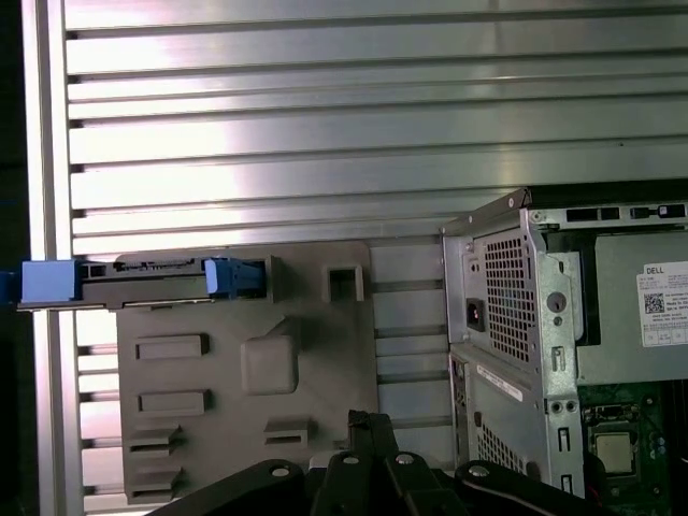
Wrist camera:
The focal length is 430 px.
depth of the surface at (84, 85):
0.372 m
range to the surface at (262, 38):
0.376 m
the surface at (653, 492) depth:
0.351 m
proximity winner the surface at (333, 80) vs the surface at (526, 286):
The surface at (526, 286)
